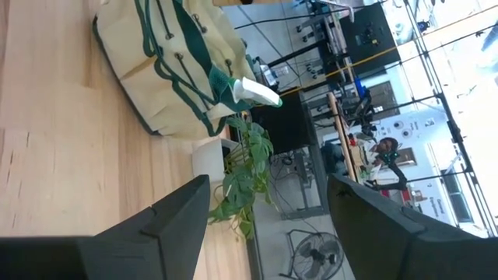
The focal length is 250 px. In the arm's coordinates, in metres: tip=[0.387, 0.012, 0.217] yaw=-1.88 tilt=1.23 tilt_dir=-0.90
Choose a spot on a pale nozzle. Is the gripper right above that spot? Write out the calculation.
Pale nozzle: at (253, 92)
Spot straight below the gripper: (31, 235)
Error right in the image: about 0.104 m
Error up in the image: about 0.163 m
Image right, in the arm's axes = (cos(yaw), sin(yaw)) = (cos(-1.88), sin(-1.88)) = (-0.304, -0.953)
Image up, in the arm's axes = (-sin(yaw), cos(yaw)) = (0.953, -0.304)
Move = error right * image right + error up * image up = 0.104 * (-0.304, -0.953) + 0.163 * (0.953, -0.304) = (0.124, -0.149) m
Target = tip + move = (0.387, 0.012) + (0.124, -0.149) = (0.511, -0.137) m
Length of the move = sqrt(0.124^2 + (-0.149)^2) = 0.194 m
Lined up (within 0.02 m)? 0.194 >= 0.02, so no
